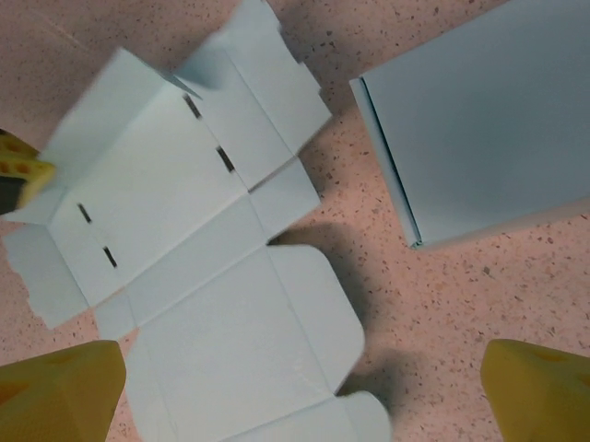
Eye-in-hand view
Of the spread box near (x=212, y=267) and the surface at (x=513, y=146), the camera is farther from the spread box near (x=212, y=267).
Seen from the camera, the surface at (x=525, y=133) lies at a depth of 16.4 centimetres.
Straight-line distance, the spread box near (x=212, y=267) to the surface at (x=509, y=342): 22.1 centimetres.
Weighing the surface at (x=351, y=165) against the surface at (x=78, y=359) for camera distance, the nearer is the surface at (x=78, y=359).
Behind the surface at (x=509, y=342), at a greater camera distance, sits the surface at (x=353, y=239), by 14.8 centimetres.
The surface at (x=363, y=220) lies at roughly 23.2 centimetres from the camera.
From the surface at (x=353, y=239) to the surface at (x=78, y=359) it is 17.7 centimetres.
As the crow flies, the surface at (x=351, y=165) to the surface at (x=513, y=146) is 9.8 centimetres.
